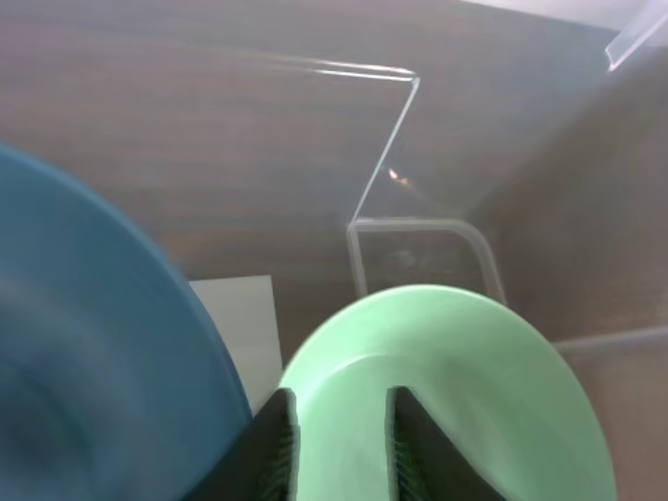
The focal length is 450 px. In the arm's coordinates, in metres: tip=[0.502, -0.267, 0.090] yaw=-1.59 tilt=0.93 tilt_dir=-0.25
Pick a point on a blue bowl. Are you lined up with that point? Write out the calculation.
Blue bowl: at (74, 398)
Where the gripper would land, going straight down: (273, 436)
Gap right in the image ≈ -0.067 m
Gap up in the image ≈ 0.008 m
Image right, in the arm's axes = (cos(yaw), sin(yaw)) = (cos(-1.59), sin(-1.59)) = (-0.019, -1.000)
Image up, in the arm's axes = (-sin(yaw), cos(yaw)) = (1.000, -0.019)
Move = gap right × image right + gap up × image up = -0.067 × (-0.019, -1.000) + 0.008 × (1.000, -0.019) = (0.009, 0.067) m
Goal = tip + move = (0.502, -0.267) + (0.009, 0.067) = (0.511, -0.200) m
Distance to move = √(0.009² + 0.067²) = 0.068 m
Lined up (within 0.02 m)? 0.068 ≥ 0.02, so no
